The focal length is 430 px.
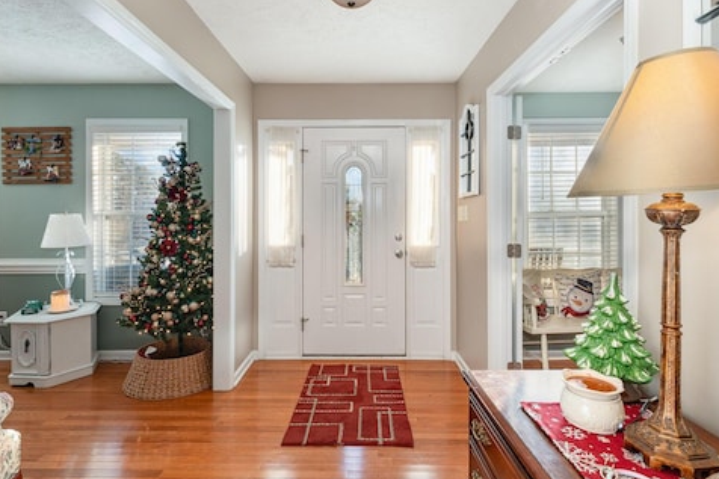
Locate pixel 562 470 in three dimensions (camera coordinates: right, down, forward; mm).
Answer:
(412, 467, 896)

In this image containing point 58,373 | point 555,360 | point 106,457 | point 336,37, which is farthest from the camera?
point 555,360

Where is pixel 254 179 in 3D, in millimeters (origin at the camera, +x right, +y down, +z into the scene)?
(-982, -570, 3964)

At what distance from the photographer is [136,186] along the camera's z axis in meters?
3.99

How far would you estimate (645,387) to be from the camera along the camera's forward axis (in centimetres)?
129

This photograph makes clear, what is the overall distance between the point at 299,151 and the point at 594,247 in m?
3.10

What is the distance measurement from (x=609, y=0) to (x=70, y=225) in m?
3.95

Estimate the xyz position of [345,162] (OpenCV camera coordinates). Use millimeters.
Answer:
(-139, -737, 4027)

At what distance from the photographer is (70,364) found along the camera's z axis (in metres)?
3.56

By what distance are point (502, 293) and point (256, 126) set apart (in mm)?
2644

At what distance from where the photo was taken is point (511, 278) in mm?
2838

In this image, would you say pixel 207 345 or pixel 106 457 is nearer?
pixel 106 457

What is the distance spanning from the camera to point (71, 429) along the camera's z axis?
275 centimetres

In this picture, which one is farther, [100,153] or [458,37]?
[100,153]

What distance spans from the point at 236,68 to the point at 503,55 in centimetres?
209

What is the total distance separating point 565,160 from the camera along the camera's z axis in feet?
14.3

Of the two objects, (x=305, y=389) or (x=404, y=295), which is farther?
(x=404, y=295)

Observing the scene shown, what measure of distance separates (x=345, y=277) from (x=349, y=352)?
72 cm

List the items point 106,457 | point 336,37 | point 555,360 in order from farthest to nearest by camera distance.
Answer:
point 555,360
point 336,37
point 106,457

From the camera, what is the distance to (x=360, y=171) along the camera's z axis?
159 inches

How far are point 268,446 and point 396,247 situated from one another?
2.09 m

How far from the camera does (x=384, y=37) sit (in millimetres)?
2925

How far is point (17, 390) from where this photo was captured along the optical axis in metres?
3.37
